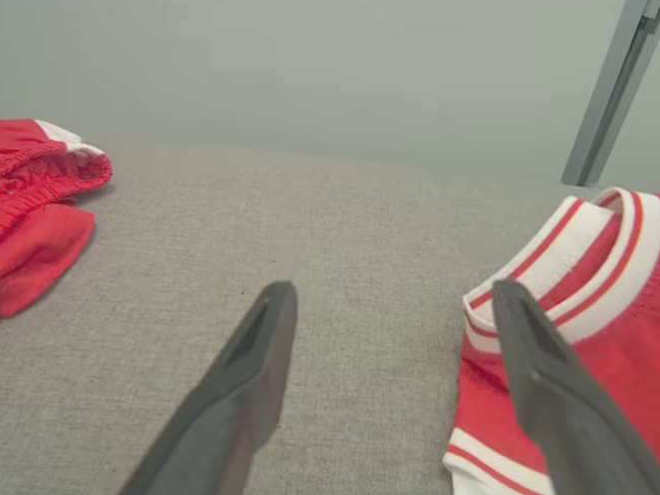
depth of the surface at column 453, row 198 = 371mm
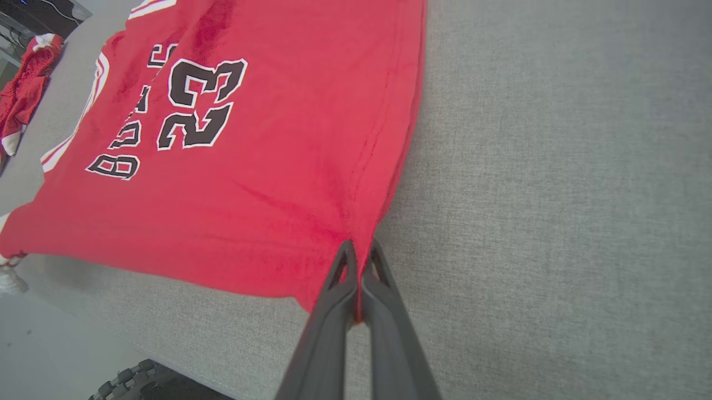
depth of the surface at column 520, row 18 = 155mm
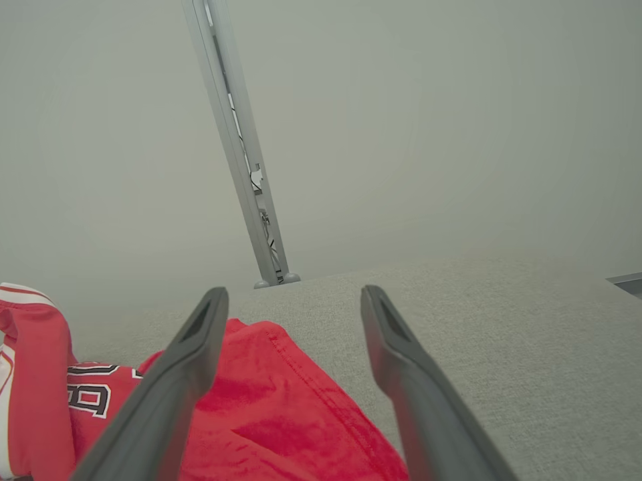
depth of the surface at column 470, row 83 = 651mm
